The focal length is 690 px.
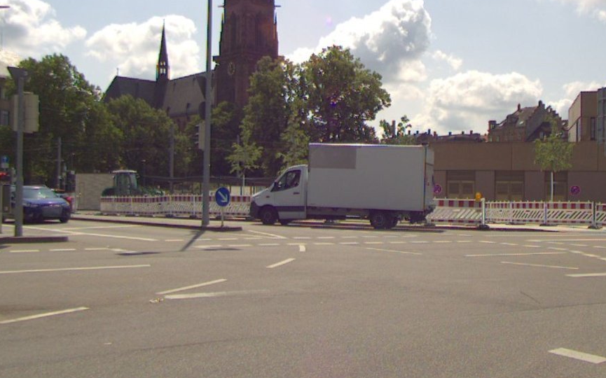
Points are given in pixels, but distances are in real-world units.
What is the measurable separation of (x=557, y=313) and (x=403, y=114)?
3016 cm

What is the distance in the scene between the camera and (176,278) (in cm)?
974

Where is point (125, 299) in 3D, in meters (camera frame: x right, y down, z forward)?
(-2.11, 1.26, 8.36)

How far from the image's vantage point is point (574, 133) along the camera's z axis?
41.6 metres

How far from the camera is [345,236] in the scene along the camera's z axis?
55.8 ft

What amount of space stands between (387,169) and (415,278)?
49.1 ft

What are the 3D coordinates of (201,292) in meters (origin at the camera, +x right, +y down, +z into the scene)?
(-1.25, 1.24, 8.64)

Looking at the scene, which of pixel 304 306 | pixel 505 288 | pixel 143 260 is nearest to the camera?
pixel 304 306

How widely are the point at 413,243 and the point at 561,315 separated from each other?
8185mm

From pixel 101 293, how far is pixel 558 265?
316 inches

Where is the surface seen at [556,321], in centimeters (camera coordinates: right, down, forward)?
(273, 137, 729)

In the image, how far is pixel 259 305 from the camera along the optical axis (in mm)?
7911

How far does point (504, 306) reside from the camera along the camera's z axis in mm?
8104

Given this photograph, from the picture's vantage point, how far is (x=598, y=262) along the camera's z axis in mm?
13037

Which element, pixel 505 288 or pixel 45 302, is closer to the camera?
pixel 45 302

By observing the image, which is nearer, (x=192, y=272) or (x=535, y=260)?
(x=192, y=272)

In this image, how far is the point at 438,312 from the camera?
305 inches

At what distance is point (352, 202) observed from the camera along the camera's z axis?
82.8ft

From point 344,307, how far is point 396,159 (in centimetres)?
1744

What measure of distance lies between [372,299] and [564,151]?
119 ft

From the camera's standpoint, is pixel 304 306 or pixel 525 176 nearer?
pixel 304 306

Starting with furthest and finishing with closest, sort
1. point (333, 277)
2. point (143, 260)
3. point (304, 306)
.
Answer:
point (143, 260) → point (333, 277) → point (304, 306)

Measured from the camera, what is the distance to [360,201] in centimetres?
2514
